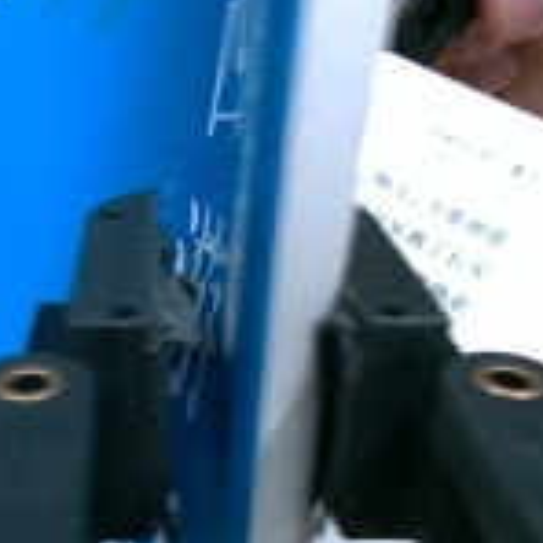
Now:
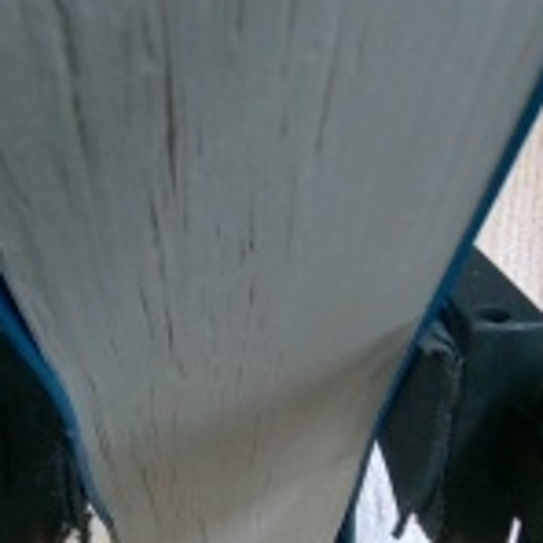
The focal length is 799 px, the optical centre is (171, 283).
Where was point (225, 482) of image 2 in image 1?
out of view
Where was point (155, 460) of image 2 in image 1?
out of view
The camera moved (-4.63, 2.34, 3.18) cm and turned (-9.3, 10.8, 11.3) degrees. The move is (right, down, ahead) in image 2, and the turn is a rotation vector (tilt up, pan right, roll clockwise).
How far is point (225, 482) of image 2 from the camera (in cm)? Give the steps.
Match in image 1: out of view, so can't triangulate
Depth ≈ 9.6 cm
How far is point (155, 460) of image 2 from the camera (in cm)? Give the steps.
Match in image 1: out of view, so can't triangulate
Depth ≈ 8.8 cm
